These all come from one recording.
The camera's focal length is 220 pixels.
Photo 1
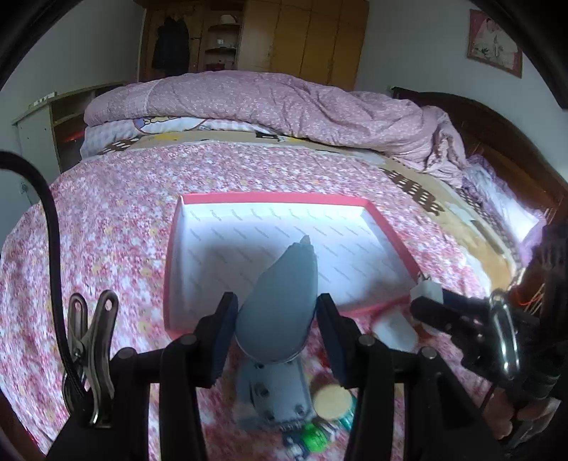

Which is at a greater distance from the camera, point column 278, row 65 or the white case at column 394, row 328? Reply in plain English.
Of the two, point column 278, row 65 and the white case at column 394, row 328, the farther is point column 278, row 65.
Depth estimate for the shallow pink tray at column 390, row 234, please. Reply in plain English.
The scene depth at the shallow pink tray at column 390, row 234 is 281 mm.
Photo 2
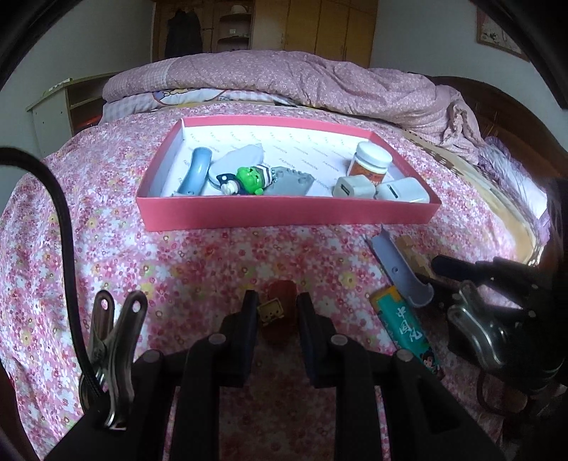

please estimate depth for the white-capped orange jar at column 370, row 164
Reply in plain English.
The distance from the camera to the white-capped orange jar at column 370, row 164 is 195 mm.
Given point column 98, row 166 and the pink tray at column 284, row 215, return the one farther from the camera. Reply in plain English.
Comparing how far point column 98, row 166 and the pink tray at column 284, row 215 are from the camera, the farther is point column 98, row 166.
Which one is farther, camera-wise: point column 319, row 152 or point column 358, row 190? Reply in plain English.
Of the two, point column 319, row 152 and point column 358, row 190, the farther is point column 319, row 152.
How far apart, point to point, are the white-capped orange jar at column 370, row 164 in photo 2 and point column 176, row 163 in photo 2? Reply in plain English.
The distance separating the white-capped orange jar at column 370, row 164 in photo 2 and point column 176, row 163 in photo 2 is roughly 204 mm.
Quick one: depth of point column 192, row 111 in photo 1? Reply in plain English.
Relative to the camera, point column 192, row 111 in photo 1 sits at a depth of 573 mm.
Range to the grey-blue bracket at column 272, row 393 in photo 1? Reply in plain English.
The camera's distance to the grey-blue bracket at column 272, row 393 in photo 1 comes out to 139 mm.
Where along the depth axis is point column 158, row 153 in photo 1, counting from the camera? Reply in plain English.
By my estimate, point column 158, row 153 in photo 1 is 407 mm from the camera.
